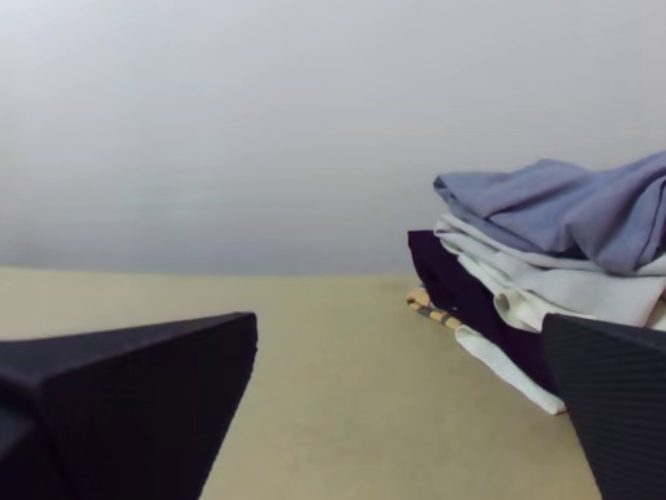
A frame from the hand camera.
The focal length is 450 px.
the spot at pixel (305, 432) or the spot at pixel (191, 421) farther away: spot at pixel (305, 432)
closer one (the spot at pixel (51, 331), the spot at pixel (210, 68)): spot at pixel (51, 331)
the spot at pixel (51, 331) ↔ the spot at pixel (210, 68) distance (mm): 437
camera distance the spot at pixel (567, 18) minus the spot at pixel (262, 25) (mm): -88
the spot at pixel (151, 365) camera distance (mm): 68
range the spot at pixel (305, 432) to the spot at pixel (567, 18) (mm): 606
